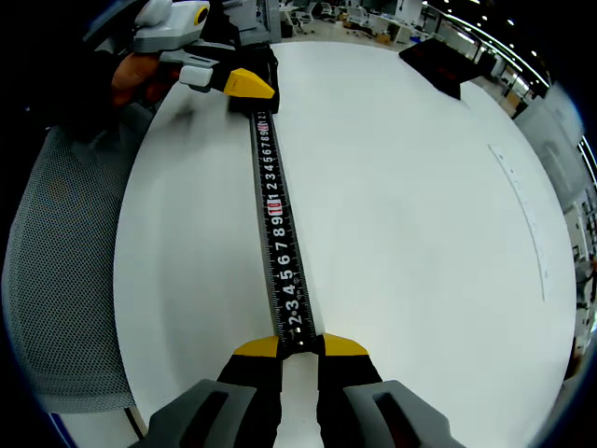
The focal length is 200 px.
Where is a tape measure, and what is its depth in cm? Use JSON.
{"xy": [284, 274], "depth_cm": 11.7}
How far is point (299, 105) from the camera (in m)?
0.200
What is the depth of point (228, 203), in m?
0.157
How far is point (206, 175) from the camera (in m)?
0.168
